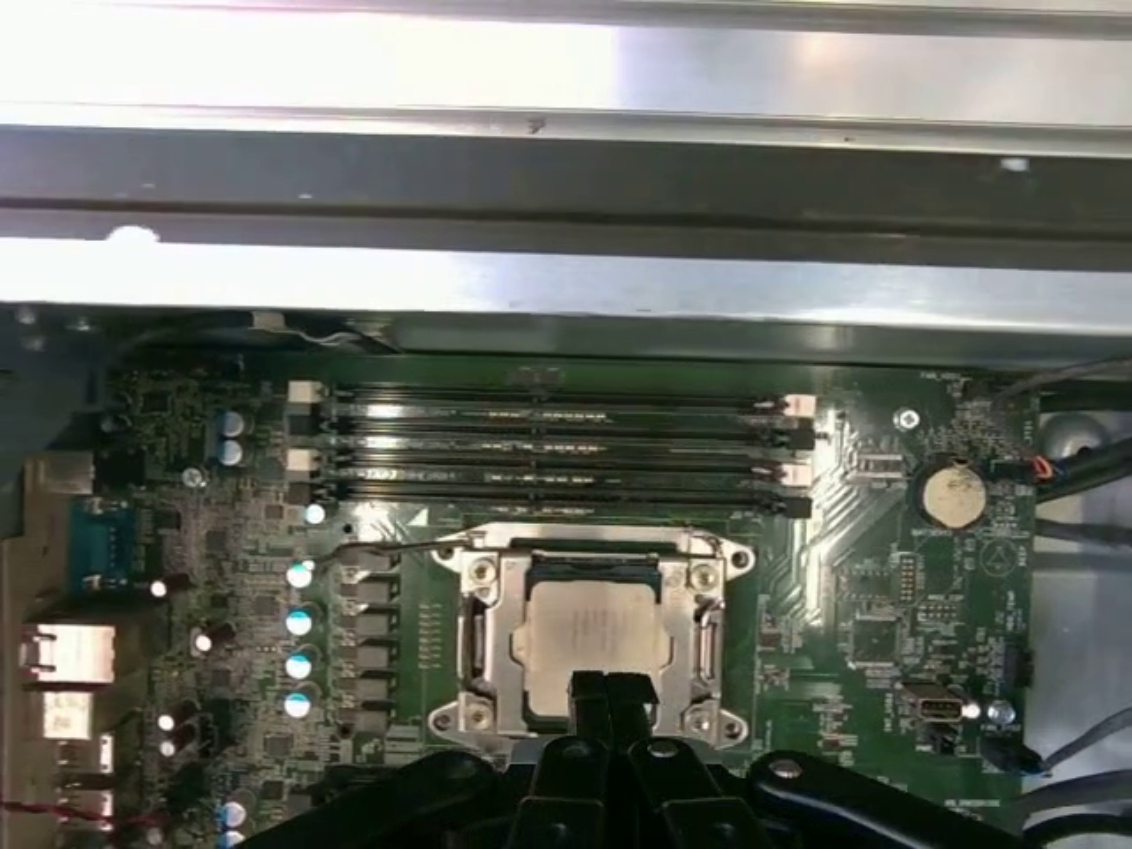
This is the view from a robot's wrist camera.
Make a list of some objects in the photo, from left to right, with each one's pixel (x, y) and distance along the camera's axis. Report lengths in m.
- cylindrical capacitor: [170, 584]; 0.221 m
- cylindrical capacitor: [183, 736]; 0.222 m
- cylindrical capacitor: [186, 710]; 0.225 m
- cylindrical capacitor: [216, 635]; 0.221 m
- cylindrical capacitor: [230, 425]; 0.223 m
- cylindrical capacitor: [230, 453]; 0.221 m
- cylindrical capacitor: [232, 814]; 0.225 m
- black memory slot: [469, 400]; 0.227 m
- black memory slot: [535, 497]; 0.227 m
- black memory slot: [575, 441]; 0.226 m
- green motherboard: [878, 627]; 0.230 m
- black cable: [1081, 483]; 0.236 m
- black cable: [1115, 536]; 0.243 m

